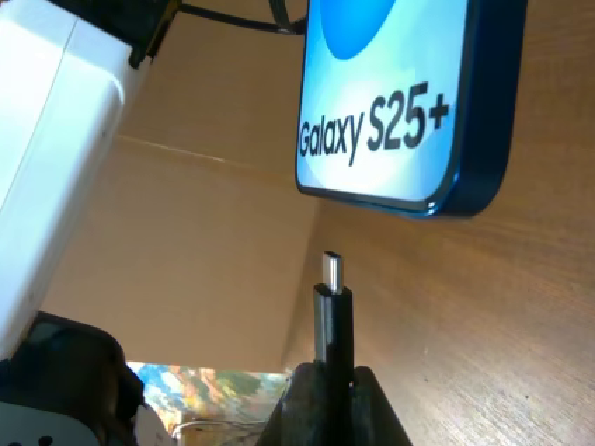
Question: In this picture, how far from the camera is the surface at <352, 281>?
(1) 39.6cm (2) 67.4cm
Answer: 2

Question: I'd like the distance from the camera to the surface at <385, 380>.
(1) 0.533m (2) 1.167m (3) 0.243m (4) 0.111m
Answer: 1

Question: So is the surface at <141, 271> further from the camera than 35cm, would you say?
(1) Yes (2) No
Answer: 1

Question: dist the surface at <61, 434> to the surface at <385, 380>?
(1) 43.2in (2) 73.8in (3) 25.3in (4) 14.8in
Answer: 4

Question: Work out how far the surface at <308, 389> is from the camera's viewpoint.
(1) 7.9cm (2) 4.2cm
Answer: 1

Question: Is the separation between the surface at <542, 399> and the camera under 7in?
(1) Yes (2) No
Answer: 2

